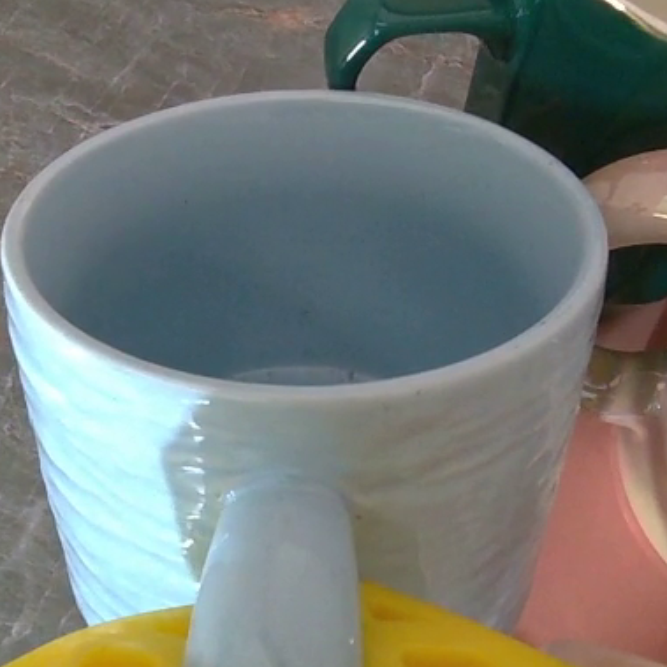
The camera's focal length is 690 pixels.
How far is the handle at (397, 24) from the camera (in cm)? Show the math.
Real span ≈ 3.6 cm
Edge pixels: (326, 38), (511, 2)
Span in the image = √((511 − 326)² + (38 − 2)²) = 188 px
Depth = focal length × real span ÷ span in the image = 690 × 3.6 ÷ 188 = 13.2 cm
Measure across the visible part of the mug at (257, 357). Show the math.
Real span ≈ 7.9 cm
Edge pixels: (16, 353), (586, 363)
Span in the image = √((586 − 16)² + (363 − 353)²) = 570 px
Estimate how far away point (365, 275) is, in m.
0.152
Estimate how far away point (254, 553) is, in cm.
7.1
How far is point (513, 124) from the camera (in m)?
0.142
